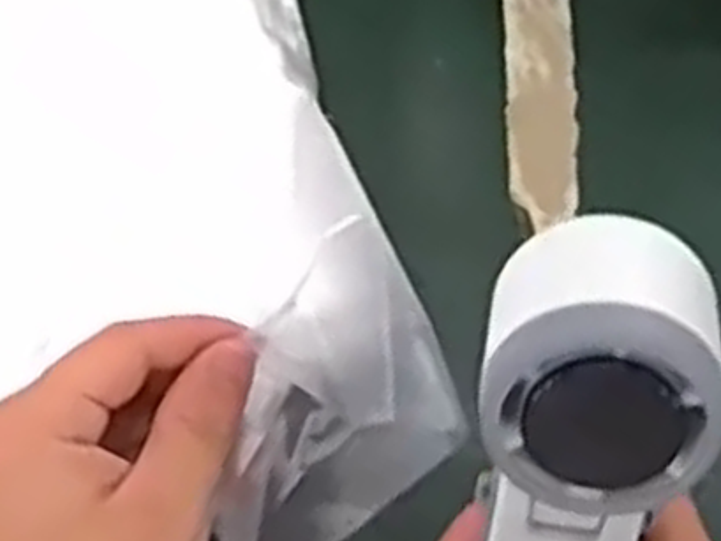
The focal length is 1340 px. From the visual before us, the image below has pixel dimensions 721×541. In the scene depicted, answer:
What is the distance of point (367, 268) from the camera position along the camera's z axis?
0.418 m

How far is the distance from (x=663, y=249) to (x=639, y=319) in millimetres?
43

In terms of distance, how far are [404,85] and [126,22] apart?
4.64 inches

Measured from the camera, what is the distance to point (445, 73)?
55.9cm

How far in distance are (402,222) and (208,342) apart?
181 mm

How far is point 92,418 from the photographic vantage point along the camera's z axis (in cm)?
37.7

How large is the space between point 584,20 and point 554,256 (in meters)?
0.226

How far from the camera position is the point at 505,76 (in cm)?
54.4

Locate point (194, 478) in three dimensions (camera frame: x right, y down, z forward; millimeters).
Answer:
(-46, 58, 382)

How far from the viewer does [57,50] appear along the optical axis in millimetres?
517

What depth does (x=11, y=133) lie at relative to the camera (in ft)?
1.674

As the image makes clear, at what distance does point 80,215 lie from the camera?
0.501 meters

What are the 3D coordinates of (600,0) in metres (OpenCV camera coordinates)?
(0.097, -0.109, 0.538)

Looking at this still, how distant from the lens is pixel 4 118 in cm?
51.2

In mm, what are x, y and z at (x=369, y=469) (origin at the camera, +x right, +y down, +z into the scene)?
(3, 61, 414)

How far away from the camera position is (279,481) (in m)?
0.427

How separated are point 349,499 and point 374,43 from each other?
0.237m
